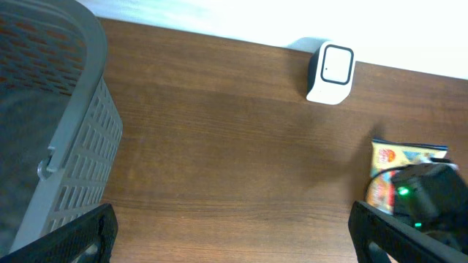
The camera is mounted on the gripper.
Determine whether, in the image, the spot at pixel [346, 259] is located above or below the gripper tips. below
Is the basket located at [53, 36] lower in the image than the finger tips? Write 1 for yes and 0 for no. 0
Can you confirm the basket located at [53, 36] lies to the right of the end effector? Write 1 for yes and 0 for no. 0
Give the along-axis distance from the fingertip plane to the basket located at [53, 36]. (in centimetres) 24.9 cm
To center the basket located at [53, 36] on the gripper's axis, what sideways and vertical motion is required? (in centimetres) left by 23.1 cm, up by 5.0 cm
